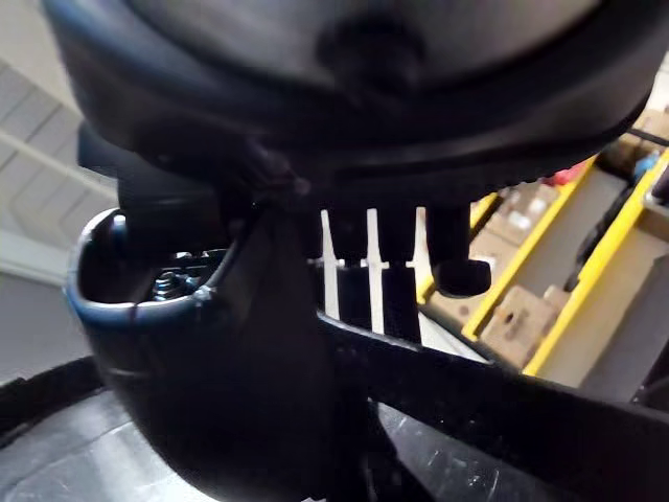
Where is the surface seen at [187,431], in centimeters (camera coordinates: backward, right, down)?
(-6.1, -2.9, 3.4)

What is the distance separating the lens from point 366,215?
0.385 feet

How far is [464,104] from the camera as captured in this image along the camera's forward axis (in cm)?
5.6

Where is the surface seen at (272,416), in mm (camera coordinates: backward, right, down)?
(-65, -14, 33)

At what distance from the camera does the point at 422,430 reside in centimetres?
6.7

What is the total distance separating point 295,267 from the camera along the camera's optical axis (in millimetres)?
65

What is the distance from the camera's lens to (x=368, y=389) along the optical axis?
73 mm

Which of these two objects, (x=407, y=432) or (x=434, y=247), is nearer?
(x=407, y=432)

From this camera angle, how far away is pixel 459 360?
0.067 meters

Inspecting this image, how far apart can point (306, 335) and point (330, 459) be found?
0.029 metres

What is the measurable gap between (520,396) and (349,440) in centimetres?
3.7

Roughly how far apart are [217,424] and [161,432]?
11mm

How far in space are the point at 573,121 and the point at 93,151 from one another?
0.292 feet

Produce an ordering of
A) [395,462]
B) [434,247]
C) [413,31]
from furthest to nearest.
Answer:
[434,247]
[395,462]
[413,31]

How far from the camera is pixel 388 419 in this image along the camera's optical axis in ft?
0.231

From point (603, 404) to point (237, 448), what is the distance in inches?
2.66

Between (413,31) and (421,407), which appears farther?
(421,407)

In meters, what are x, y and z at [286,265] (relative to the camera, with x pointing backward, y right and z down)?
(-0.063, -0.011, 0.002)

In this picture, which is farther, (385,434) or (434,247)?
(434,247)

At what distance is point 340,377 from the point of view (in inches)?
2.96

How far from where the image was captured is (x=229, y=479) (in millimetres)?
66

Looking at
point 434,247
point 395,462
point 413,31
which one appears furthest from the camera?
point 434,247

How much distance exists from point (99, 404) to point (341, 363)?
0.090 metres
